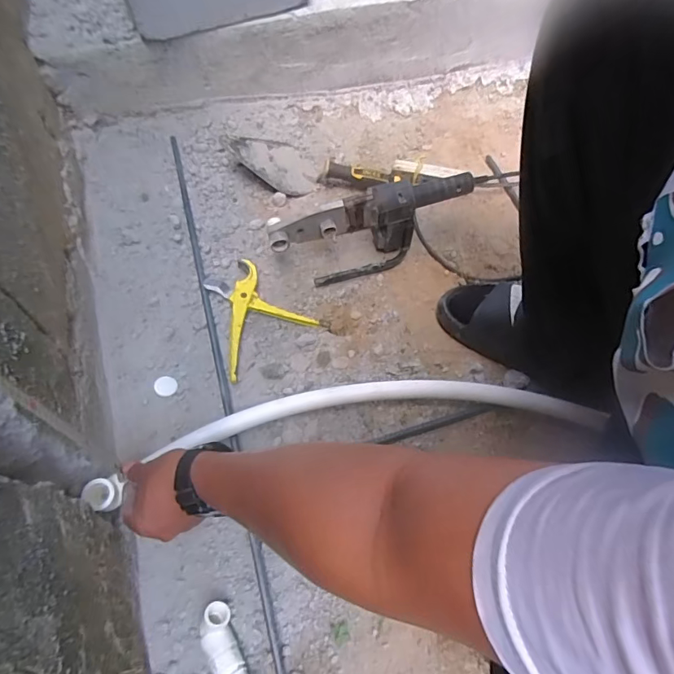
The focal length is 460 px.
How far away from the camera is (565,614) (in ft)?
0.49

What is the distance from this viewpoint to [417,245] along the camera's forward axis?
2.585 ft

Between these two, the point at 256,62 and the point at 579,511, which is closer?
the point at 579,511

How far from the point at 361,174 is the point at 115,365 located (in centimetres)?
52.1

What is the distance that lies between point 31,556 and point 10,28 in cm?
74.9

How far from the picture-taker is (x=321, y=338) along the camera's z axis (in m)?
0.70

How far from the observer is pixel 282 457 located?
13.38 inches

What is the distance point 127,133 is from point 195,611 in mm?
813

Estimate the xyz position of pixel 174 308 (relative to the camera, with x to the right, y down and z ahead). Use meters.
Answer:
(-0.251, -0.045, 0.706)

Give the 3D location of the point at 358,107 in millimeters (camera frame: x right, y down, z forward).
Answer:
(44, -464, 921)

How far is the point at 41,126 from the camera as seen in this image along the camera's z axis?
2.273ft

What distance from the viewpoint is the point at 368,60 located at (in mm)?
890

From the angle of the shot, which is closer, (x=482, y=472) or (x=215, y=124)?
(x=482, y=472)

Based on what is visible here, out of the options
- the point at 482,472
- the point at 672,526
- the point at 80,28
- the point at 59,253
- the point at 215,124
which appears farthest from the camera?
the point at 215,124

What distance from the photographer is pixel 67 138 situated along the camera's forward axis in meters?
0.81

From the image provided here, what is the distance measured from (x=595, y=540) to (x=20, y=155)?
704mm

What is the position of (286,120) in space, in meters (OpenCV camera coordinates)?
(-0.099, -0.429, 0.902)

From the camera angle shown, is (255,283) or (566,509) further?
(255,283)

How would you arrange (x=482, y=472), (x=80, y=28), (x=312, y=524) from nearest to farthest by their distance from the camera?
(x=482, y=472)
(x=312, y=524)
(x=80, y=28)

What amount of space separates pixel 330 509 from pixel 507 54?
1075mm

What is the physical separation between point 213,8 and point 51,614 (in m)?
0.85

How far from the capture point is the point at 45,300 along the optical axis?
525 mm

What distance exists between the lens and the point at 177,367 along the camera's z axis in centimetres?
66.1
